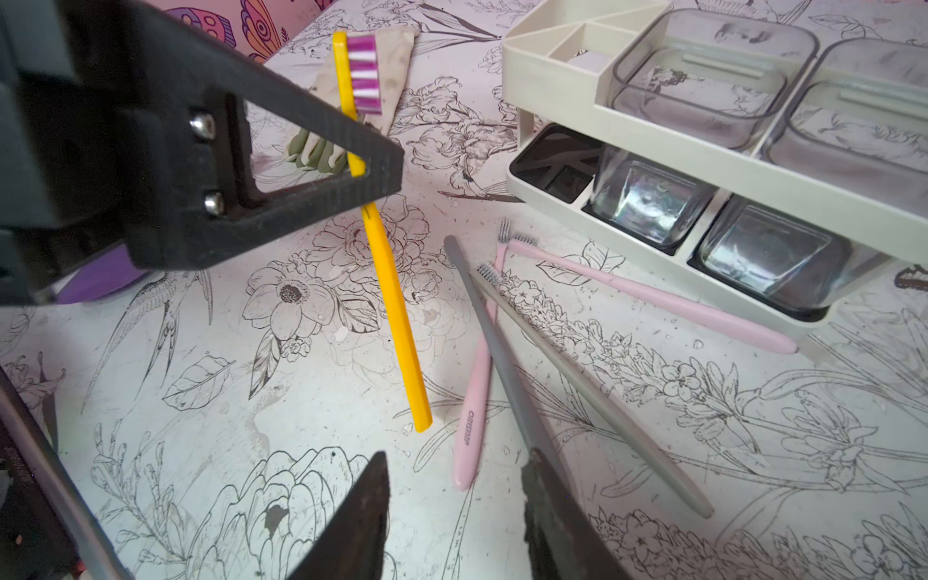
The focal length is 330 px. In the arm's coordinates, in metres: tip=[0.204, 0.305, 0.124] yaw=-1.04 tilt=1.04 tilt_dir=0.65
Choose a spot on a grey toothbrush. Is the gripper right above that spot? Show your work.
Grey toothbrush: pixel (485, 276)
Spot straight below the gripper: (495, 488)
Offset right in the image ≈ 0.000 m
Offset up in the image ≈ 0.134 m
Image right, in the arm's axes = (cos(yaw), sin(yaw)) = (cos(-1.04), sin(-1.04)) = (0.506, -0.862)
Image up, in the arm's axes = (-sin(yaw), cos(yaw)) = (0.862, 0.506)
Move = offset right × image right + offset up × image up = 0.000 × (0.506, -0.862) + 0.134 × (0.862, 0.506) = (0.116, 0.068) m
Goal = tip + move = (0.204, 0.305) + (0.116, 0.068) = (0.320, 0.373) m
Distance to move = √(0.116² + 0.068²) = 0.134 m
Lined up (within 0.02 m)? 0.134 ≥ 0.02, so no
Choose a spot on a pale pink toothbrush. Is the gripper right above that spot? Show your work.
Pale pink toothbrush: pixel (469, 442)
Spot straight below the gripper: (495, 488)
Offset right in the image ≈ -0.014 m
Offset up in the image ≈ 0.022 m
Image right, in the arm's axes = (cos(yaw), sin(yaw)) = (cos(-1.04), sin(-1.04)) = (0.506, -0.862)
Image up, in the arm's axes = (-sin(yaw), cos(yaw)) = (0.862, 0.506)
Move = offset right × image right + offset up × image up = -0.014 × (0.506, -0.862) + 0.022 × (0.862, 0.506) = (0.012, 0.023) m
Goal = tip + move = (0.204, 0.305) + (0.012, 0.023) = (0.216, 0.328) m
Distance to move = √(0.012² + 0.023²) = 0.026 m
Lined up (within 0.02 m)? 0.026 ≥ 0.02, so no
